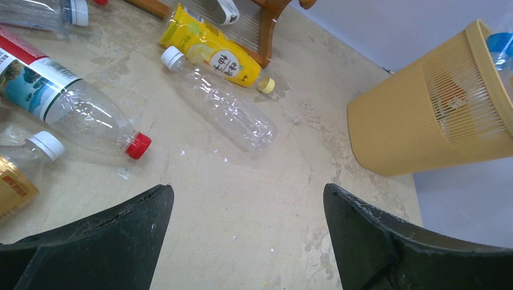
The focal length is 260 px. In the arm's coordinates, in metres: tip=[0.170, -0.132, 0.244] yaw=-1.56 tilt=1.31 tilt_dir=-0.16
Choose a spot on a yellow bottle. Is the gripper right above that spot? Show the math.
Yellow bottle: pixel (189, 34)
Where the gripper would land: (149, 229)
Gap right in the image ~ -0.005 m, after correcting for the viewing angle (in raw pixels, the point is right of the landing spot)
Gap up in the image ~ 0.272 m
Image right, in the arm's axes = (cos(yaw), sin(yaw)) = (cos(-1.56), sin(-1.56)) = (0.011, -1.000)
Image up, in the arm's axes = (-sin(yaw), cos(yaw)) = (1.000, 0.011)
Move = gap right * image right + gap up * image up = -0.005 * (0.011, -1.000) + 0.272 * (1.000, 0.011) = (0.272, 0.008) m
New position = tip + move = (0.170, -0.132) + (0.272, 0.008) = (0.442, -0.124) m
Length of the move = sqrt(0.272**2 + 0.008**2) = 0.272 m
Lined up (within 0.02 m)? 0.272 >= 0.02, so no
